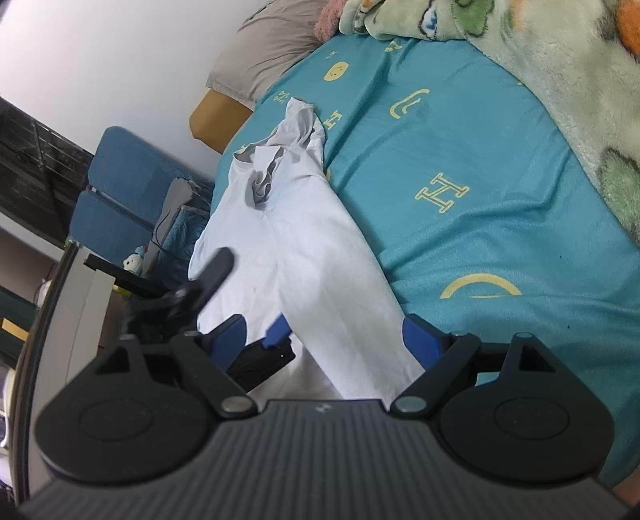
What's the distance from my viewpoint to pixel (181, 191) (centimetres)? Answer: About 116.9 cm
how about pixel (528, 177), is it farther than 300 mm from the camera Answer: Nope
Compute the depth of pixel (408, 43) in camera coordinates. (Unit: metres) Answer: About 0.450 m
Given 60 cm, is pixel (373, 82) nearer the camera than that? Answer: Yep
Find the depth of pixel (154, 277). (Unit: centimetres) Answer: About 112.4 cm
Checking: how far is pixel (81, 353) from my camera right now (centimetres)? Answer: About 56.3 cm
